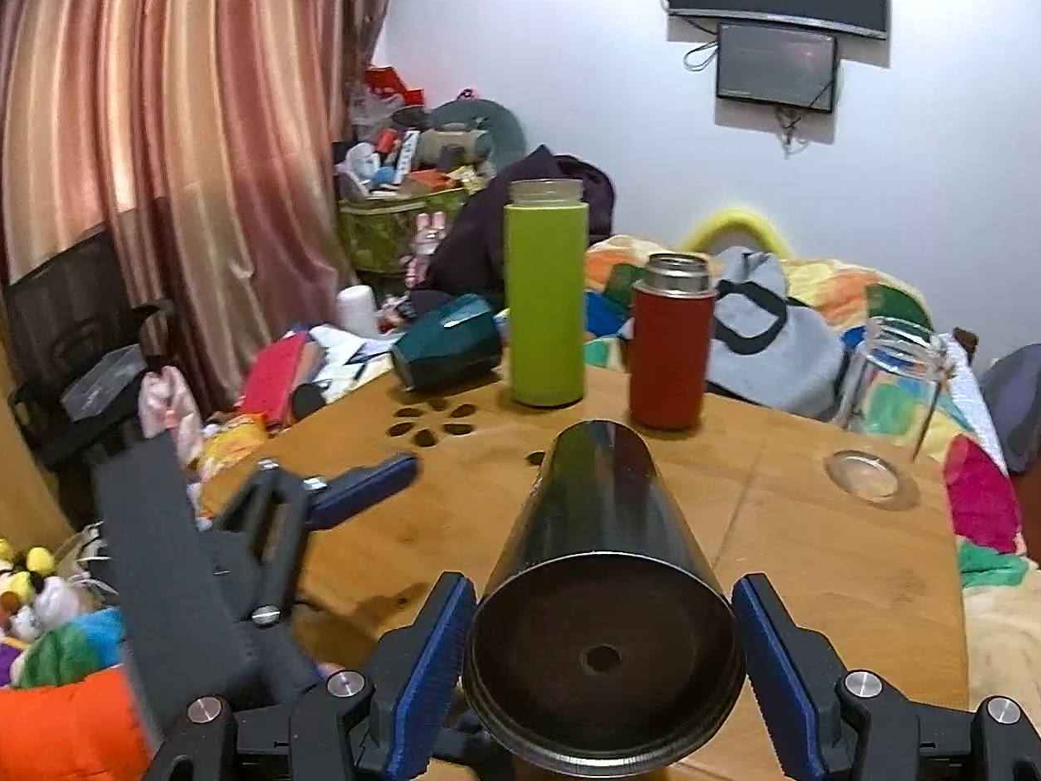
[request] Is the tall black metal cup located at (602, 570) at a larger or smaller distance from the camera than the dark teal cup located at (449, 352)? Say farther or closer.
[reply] closer
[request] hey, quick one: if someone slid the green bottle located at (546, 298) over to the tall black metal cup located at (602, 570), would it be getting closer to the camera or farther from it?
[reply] closer
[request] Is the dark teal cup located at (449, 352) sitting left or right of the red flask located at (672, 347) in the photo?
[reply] left
